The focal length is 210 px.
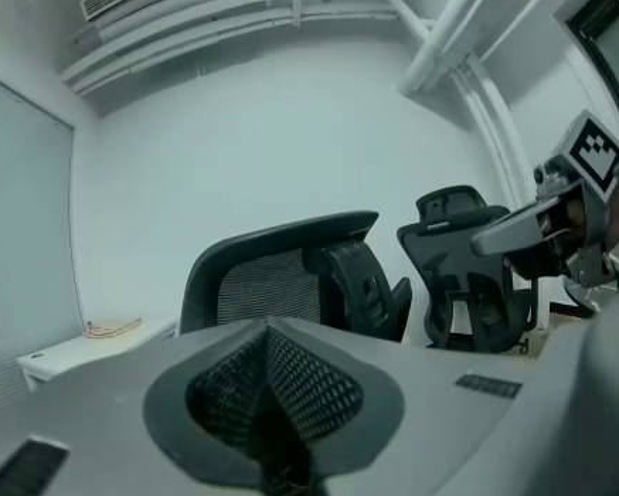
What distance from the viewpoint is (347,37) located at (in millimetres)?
1404

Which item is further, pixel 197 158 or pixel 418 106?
pixel 418 106

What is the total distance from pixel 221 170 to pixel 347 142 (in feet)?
2.97

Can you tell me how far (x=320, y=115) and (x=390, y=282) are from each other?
1.25 meters

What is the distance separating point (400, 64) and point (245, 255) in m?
2.22

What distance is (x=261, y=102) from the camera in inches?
51.80

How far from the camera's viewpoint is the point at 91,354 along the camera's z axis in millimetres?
657

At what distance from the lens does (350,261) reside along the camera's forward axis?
0.22 metres

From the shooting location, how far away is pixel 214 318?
0.22 m

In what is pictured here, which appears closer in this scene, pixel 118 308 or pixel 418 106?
pixel 118 308

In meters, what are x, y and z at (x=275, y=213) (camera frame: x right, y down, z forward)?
(-0.213, -0.220, 1.335)

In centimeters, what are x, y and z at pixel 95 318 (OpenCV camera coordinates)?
(-145.3, 57.9, 104.1)

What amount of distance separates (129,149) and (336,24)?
221.1 centimetres

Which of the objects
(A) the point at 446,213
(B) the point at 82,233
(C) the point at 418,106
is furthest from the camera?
(C) the point at 418,106

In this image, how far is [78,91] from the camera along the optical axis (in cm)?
78.9

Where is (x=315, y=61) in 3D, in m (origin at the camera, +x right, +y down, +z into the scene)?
(0.119, -1.499, 1.366)

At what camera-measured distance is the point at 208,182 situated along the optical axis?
1.28 metres

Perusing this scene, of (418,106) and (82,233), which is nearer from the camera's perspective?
(82,233)

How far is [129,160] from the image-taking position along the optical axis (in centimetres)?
118.3

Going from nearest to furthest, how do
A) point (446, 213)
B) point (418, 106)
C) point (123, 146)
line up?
point (446, 213) < point (123, 146) < point (418, 106)

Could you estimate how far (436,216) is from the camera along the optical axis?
0.89m

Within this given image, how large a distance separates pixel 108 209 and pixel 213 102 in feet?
3.90

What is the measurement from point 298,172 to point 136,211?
3.959ft
